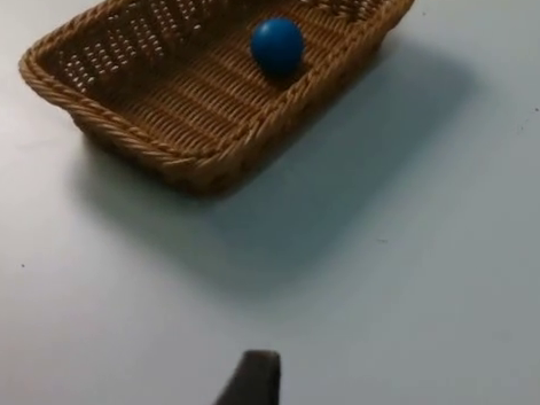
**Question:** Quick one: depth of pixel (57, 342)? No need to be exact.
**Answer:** 44 centimeters

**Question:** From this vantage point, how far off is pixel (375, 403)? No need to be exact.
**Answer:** 41 centimeters

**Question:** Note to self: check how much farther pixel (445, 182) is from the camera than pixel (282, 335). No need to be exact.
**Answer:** 8 centimeters

